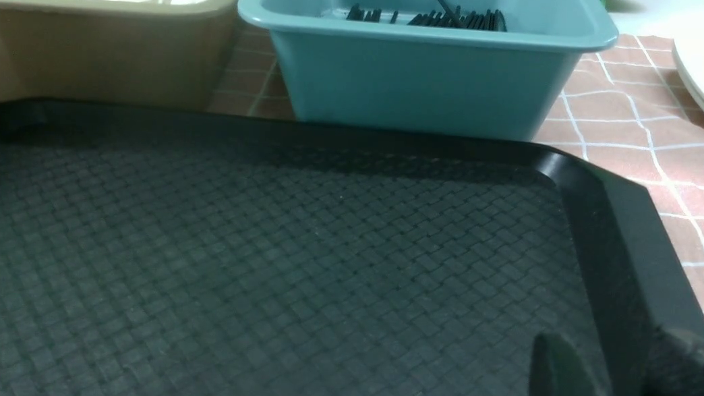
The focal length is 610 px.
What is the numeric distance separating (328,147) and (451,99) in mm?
90

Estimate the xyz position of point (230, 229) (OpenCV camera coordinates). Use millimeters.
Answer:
(-69, 18, 356)

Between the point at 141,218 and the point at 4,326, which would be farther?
the point at 141,218

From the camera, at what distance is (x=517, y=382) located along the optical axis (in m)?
0.275

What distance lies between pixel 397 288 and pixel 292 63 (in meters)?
0.165

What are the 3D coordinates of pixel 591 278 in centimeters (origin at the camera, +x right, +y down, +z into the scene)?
(13.1, 4.4, 32.7)

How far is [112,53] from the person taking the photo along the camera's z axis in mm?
406

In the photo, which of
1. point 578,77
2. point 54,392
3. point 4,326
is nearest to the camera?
point 54,392

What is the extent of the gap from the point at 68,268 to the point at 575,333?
26.3 cm

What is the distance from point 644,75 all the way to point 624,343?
34.5 cm

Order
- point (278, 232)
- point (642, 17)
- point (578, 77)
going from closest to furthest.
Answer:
point (278, 232), point (578, 77), point (642, 17)

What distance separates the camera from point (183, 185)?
1.273ft

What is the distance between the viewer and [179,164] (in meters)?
0.405

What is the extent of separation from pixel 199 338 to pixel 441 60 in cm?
21.5

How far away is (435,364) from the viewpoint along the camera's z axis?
0.928 ft

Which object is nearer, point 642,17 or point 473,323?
point 473,323

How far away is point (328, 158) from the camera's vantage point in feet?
1.362

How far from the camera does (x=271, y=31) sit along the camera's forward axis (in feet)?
1.240

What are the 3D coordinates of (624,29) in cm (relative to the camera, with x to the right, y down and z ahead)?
(28.4, -17.6, 63.0)

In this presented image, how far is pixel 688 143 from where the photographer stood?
0.448 meters

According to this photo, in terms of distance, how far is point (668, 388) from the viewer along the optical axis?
94 mm

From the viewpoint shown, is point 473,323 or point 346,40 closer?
point 473,323

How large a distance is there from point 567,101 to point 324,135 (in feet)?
0.709
